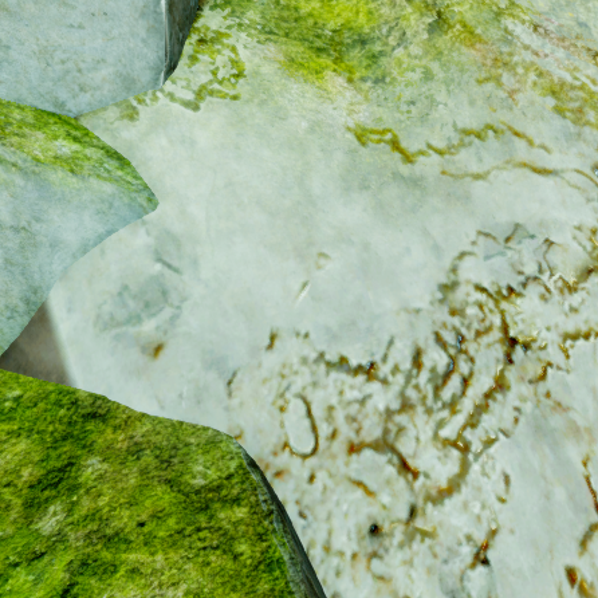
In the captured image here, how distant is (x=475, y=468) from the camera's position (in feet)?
5.79

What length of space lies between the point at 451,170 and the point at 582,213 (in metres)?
0.72

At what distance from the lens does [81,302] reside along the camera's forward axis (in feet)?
6.22

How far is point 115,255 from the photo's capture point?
1928 millimetres

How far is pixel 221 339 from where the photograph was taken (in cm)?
188

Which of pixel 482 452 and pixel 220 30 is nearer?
pixel 482 452

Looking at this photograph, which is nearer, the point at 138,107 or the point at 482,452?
the point at 482,452

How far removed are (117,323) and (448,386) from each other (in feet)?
4.75

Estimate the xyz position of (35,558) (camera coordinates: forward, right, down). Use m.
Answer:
(1.41, -0.80, 0.80)

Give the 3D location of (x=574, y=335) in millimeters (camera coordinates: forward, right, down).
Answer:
(1954, 1342, 178)

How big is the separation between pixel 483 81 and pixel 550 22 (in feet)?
2.26

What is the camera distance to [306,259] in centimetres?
197

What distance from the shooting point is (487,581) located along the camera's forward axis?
1.66m

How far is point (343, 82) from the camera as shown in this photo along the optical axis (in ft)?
7.51

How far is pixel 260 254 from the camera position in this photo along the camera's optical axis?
1967 millimetres

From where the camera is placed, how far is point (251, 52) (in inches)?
88.6

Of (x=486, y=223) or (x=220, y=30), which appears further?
(x=220, y=30)

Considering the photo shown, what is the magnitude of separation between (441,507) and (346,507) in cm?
40

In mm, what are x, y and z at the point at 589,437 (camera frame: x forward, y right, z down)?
(1845, 1340, 639)

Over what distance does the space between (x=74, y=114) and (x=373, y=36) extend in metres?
1.58

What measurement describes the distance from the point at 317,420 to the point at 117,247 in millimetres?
1131
